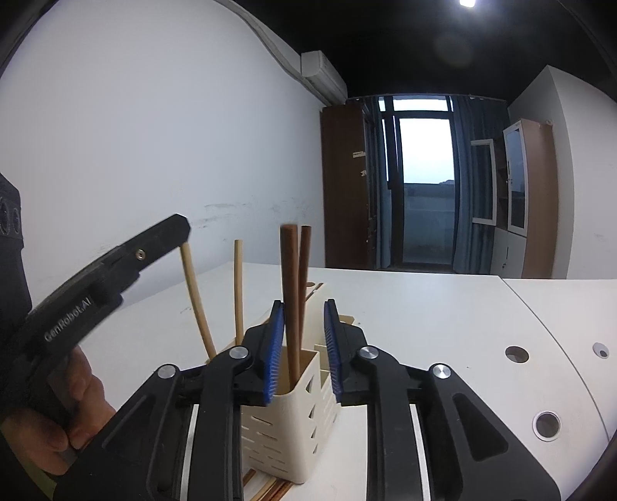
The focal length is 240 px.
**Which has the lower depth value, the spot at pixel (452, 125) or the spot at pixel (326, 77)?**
spot at pixel (326, 77)

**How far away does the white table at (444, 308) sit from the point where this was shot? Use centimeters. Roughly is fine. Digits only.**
49

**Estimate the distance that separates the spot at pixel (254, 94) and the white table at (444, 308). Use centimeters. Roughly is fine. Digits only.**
142

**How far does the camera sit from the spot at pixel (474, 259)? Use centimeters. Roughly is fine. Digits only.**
229

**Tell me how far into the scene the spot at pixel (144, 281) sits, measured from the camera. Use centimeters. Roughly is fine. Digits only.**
69

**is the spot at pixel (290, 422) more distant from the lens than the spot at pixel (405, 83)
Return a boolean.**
false

